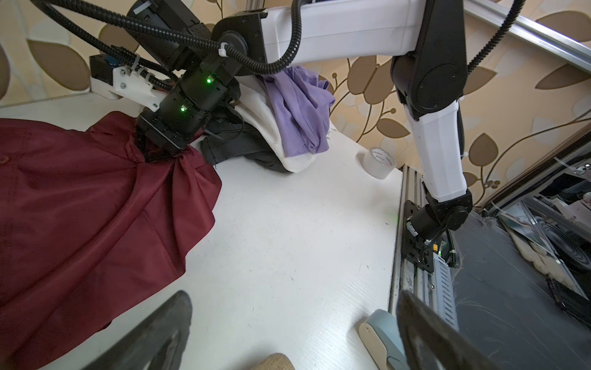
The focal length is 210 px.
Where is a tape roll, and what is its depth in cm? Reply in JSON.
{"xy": [378, 163], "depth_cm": 58.8}
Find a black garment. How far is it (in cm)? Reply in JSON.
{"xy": [232, 139], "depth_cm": 43.0}
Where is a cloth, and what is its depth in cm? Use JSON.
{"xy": [105, 217], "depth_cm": 26.2}
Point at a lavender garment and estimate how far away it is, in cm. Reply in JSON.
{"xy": [302, 100], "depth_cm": 40.9}
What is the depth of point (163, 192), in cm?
31.5
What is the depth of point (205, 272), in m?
0.28
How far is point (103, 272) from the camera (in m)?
0.24
